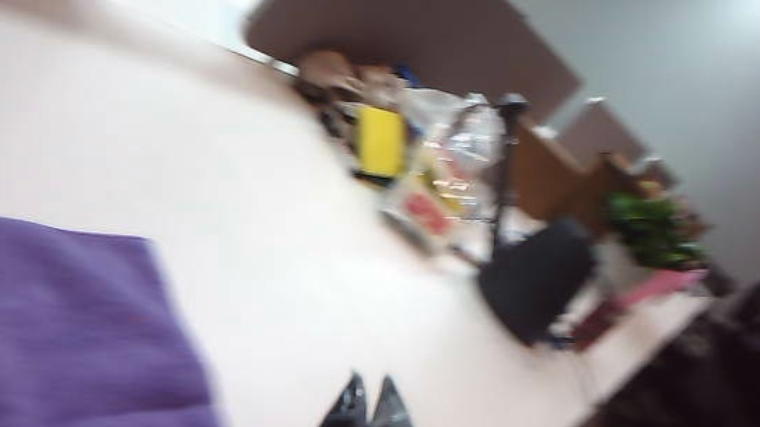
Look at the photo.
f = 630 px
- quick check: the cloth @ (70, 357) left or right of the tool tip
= left
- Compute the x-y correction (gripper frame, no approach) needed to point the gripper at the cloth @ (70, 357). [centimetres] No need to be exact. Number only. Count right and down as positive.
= (-20, 21)
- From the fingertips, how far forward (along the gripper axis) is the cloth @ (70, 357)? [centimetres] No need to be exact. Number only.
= 20
